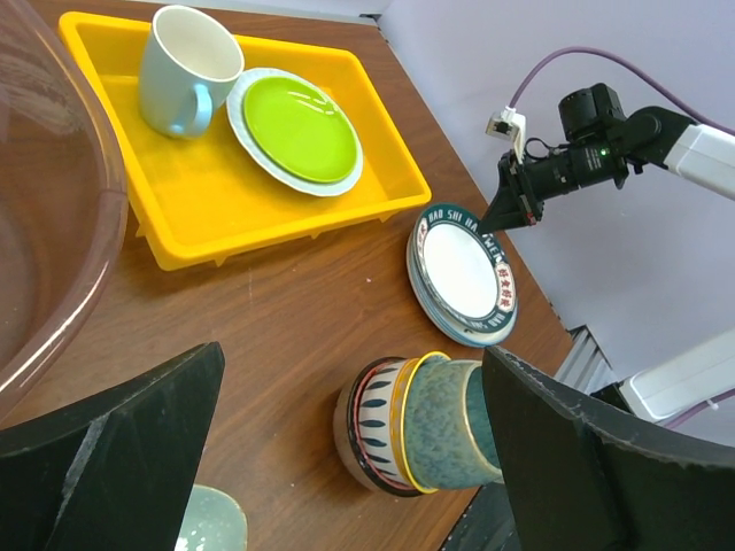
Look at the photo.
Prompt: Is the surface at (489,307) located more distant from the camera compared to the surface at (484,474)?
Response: Yes

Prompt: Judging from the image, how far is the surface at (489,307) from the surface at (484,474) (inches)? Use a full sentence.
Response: The straight-line distance between the surface at (489,307) and the surface at (484,474) is 13.2 in.

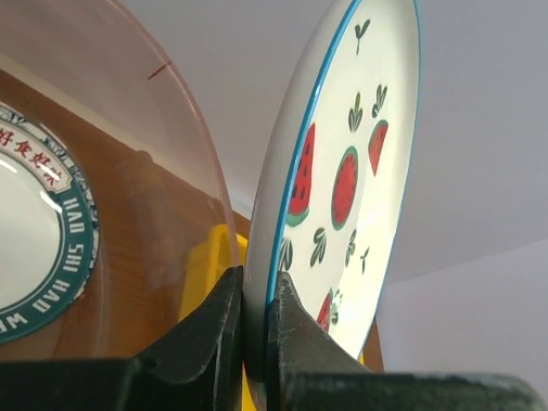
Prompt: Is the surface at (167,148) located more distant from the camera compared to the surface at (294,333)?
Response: Yes

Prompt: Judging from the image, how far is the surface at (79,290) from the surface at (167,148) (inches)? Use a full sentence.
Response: The straight-line distance between the surface at (79,290) and the surface at (167,148) is 6.1 in.

